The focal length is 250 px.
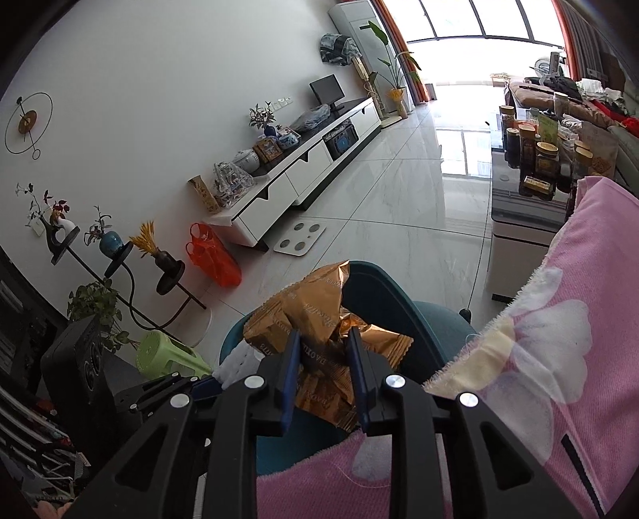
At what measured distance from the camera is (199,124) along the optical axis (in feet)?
4.10

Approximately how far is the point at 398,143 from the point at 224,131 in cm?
146.2

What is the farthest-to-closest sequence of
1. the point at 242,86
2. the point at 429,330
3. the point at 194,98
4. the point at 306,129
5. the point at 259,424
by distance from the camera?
the point at 306,129
the point at 242,86
the point at 194,98
the point at 429,330
the point at 259,424

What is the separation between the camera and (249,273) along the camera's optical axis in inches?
58.19

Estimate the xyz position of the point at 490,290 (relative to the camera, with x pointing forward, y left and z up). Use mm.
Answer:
(709, -585, -51)

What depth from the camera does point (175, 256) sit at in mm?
1359

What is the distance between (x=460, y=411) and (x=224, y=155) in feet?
5.91

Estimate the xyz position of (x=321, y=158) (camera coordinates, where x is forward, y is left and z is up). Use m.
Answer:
(1.662, 0.006, 0.868)

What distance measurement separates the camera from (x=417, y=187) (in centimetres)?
137.3

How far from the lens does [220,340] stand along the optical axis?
47.56 inches

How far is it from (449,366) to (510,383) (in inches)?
1.34

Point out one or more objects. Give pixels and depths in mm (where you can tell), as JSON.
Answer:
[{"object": "bin", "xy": [383, 295], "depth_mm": 226}, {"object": "foam net", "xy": [239, 359]}, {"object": "gold wrapper", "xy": [307, 303], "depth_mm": 125}]

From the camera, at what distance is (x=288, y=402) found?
74 millimetres

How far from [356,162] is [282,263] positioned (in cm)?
113.5

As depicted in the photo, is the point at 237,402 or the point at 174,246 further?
the point at 174,246

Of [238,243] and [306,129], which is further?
[306,129]

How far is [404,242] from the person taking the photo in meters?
1.14

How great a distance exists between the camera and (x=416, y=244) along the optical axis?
109.6cm
